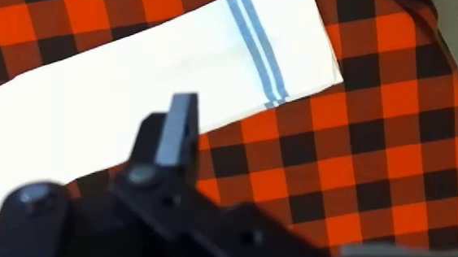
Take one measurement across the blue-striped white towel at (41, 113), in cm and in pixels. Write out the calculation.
Physical size ≈ 14.1 cm
Edges: (25, 73), (69, 182)
Apparent size = sqrt((69 - 25)^2 + (182 - 73)^2) = 118 px
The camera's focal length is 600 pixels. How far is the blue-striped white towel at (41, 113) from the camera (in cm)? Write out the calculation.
Distance from the camera = focal length * physical size / apparent size = 600 * 14.1 / 118 = 71.7 cm
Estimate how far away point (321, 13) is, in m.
0.646
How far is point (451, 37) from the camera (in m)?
1.371
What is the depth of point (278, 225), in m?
0.095
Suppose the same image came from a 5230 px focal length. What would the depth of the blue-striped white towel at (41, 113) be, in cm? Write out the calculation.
Distance from the camera = focal length * physical size / apparent size = 5230 * 14.1 / 118 = 624.9 cm
